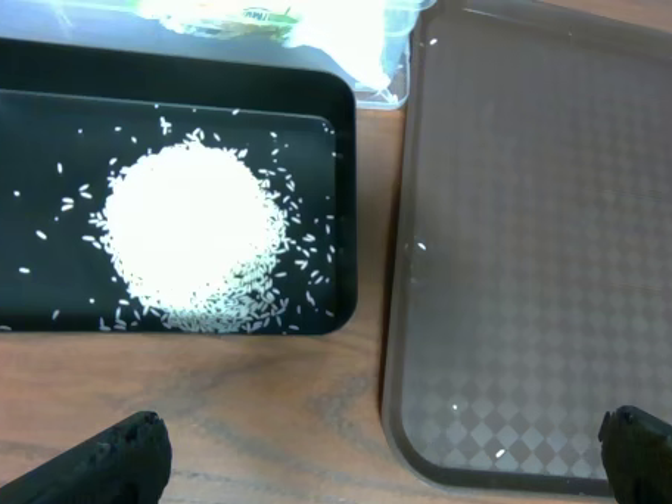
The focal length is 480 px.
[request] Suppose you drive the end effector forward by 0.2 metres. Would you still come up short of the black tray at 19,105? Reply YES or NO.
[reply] YES
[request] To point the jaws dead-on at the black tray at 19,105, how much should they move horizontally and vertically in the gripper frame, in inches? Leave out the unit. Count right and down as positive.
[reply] (-9.8, -1.1)
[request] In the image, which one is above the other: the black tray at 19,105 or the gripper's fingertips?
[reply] the black tray at 19,105
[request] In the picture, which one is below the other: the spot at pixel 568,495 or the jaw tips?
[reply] the spot at pixel 568,495
